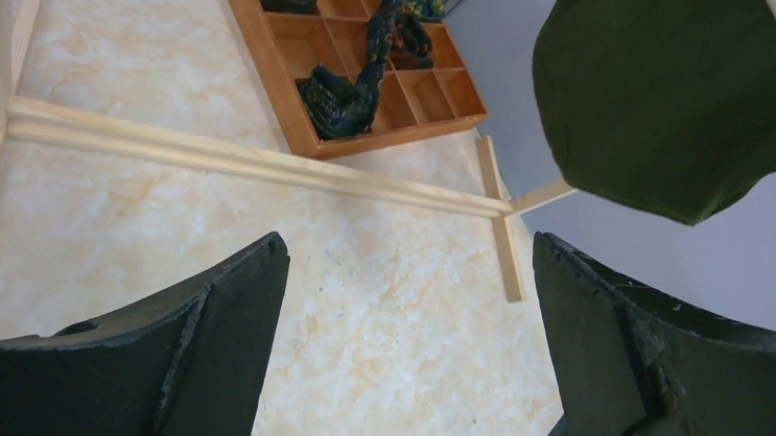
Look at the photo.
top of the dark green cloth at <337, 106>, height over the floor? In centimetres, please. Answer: 7.8
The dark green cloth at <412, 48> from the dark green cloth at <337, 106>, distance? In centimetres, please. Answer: 21.4
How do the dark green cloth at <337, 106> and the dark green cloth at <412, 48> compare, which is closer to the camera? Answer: dark green cloth at <337, 106>
